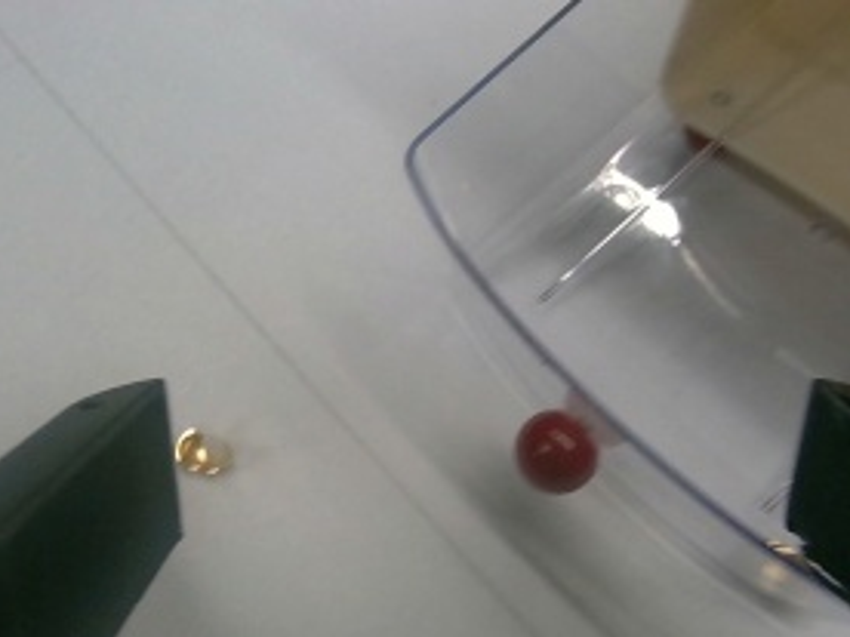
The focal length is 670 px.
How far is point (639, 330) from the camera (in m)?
0.181
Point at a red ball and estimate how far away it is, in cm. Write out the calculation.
Position in the image: (555, 444)
Endpoints: (527, 423), (586, 482)
Apparent size = sqrt((586 - 527)^2 + (482 - 423)^2) = 83 px
Physical size: about 1.6 cm
Distance = focal length * physical size / apparent size = 670 * 1.6 / 83 = 12.9 cm
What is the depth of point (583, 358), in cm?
17.9
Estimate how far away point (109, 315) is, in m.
0.191
